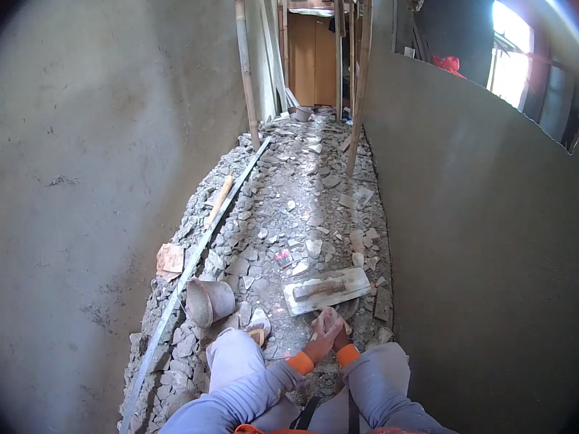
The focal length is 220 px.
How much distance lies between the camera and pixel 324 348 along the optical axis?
412 millimetres

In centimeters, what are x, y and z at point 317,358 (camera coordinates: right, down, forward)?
(6.0, 29.8, 39.7)

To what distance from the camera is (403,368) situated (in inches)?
16.80

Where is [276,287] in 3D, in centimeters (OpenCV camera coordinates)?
(-6.2, 35.3, 107.3)

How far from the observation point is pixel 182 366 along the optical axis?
771 millimetres

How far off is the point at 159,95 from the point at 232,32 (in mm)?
1082

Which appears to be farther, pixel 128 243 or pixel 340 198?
pixel 340 198

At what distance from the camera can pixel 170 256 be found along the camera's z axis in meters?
1.060

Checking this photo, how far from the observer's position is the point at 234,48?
1.436m

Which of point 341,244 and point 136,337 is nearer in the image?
point 136,337

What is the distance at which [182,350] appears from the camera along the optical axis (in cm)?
81.5

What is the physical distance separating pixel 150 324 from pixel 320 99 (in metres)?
4.051

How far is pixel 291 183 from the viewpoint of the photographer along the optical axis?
63.25 inches

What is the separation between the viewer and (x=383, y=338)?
0.863m

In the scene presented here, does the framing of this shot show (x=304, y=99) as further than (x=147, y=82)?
Yes

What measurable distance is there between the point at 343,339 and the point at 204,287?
57.3 centimetres

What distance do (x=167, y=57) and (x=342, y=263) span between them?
1513 mm

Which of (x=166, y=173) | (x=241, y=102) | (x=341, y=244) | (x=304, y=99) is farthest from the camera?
(x=304, y=99)

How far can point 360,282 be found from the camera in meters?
0.964

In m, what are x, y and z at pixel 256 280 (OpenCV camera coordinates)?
(-0.167, 0.321, 1.094)

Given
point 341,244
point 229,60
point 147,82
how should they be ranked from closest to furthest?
point 147,82 < point 341,244 < point 229,60

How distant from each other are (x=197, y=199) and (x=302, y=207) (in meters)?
0.690

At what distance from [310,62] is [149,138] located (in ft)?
11.701
